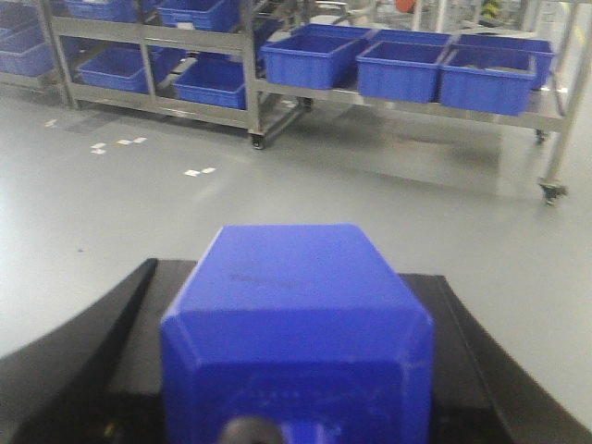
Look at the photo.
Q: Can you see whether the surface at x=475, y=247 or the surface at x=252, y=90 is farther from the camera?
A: the surface at x=252, y=90
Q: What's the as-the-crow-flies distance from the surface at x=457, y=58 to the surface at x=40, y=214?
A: roughly 191 cm
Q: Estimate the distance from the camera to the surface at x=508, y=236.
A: roughly 177 cm
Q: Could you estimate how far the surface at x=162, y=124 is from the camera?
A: roughly 273 cm
